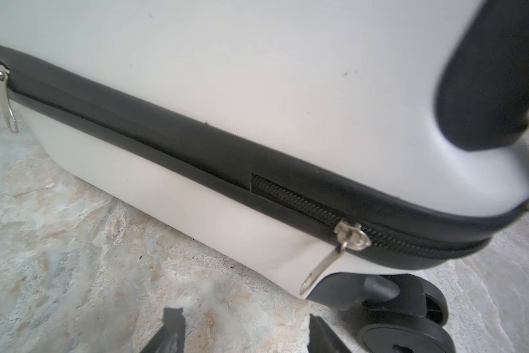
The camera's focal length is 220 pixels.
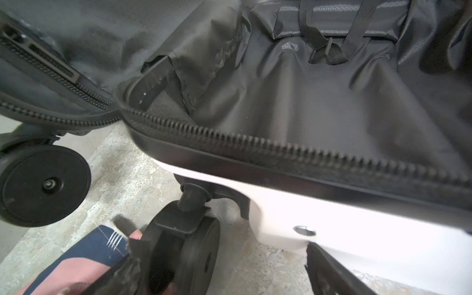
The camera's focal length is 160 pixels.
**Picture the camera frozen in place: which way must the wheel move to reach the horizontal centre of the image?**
right

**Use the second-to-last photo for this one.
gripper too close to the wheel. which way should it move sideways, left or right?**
left

